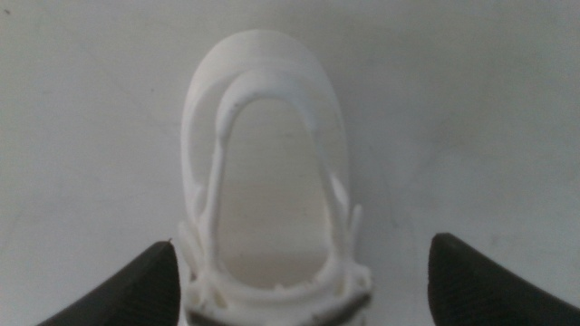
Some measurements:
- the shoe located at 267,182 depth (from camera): 128 millimetres
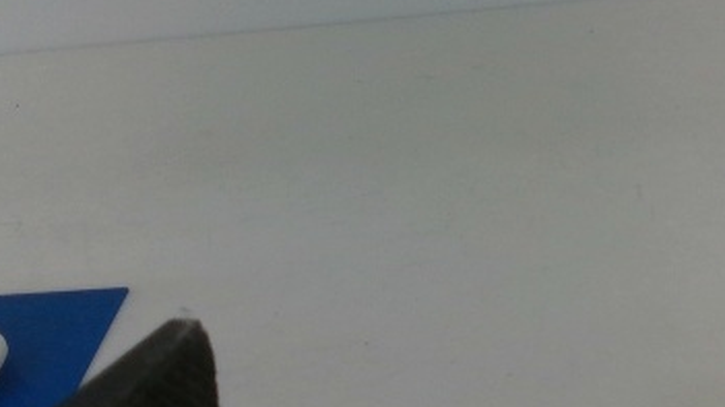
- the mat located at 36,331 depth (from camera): 412 millimetres
